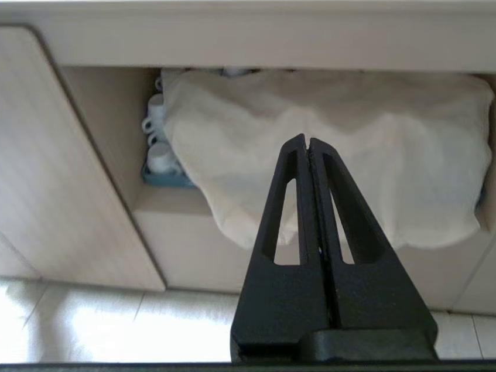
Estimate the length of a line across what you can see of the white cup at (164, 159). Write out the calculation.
True size ~ 7.4 cm
Endpoints: (164, 174), (165, 143)
Apparent size = sqrt((165 - 164)**2 + (174 - 143)**2) = 31 px
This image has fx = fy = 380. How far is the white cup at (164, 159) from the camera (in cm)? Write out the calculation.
Depth = focal length * true size / apparent size = 380 * 7.4 / 31 = 90.7 cm
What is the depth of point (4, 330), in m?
1.123
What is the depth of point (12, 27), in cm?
56.6
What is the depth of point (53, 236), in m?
0.985
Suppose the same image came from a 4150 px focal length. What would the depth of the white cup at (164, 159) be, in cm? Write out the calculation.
Depth = focal length * true size / apparent size = 4150 * 7.4 / 31 = 990.6 cm
